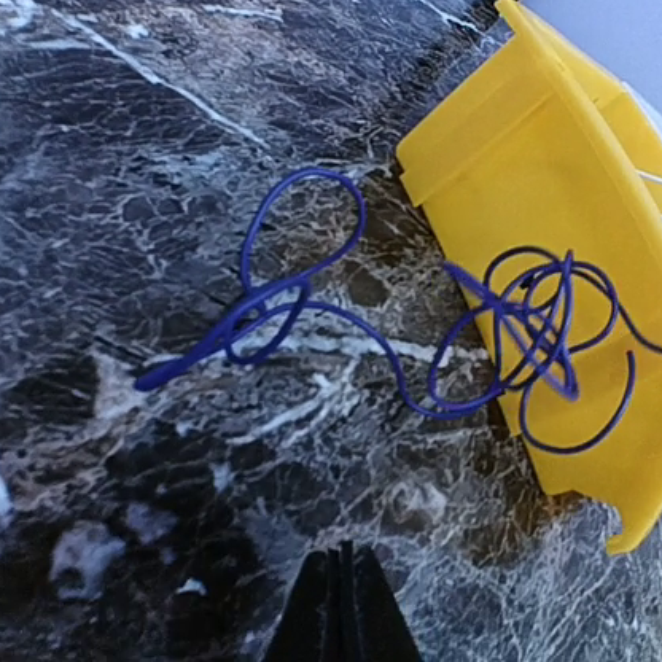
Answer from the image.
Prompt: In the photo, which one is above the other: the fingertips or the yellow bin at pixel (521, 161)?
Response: The yellow bin at pixel (521, 161).

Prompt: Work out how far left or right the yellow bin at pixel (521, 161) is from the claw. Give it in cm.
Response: Right 6.0 centimeters.

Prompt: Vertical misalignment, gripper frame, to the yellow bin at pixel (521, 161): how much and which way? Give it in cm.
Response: Up 5.5 centimeters.

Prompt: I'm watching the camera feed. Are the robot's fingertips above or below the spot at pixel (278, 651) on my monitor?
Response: Above.

